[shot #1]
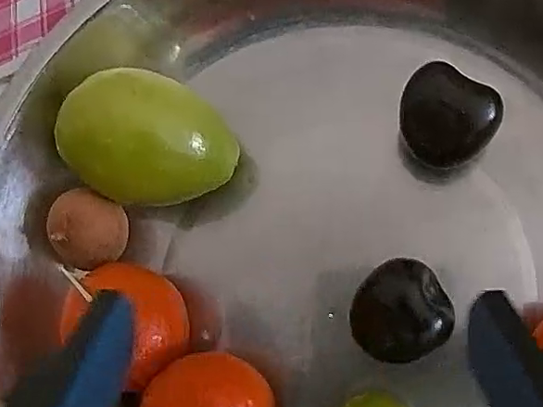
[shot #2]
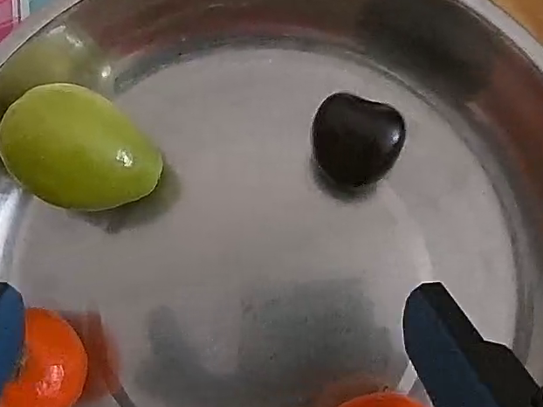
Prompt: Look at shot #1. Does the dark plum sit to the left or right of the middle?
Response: right

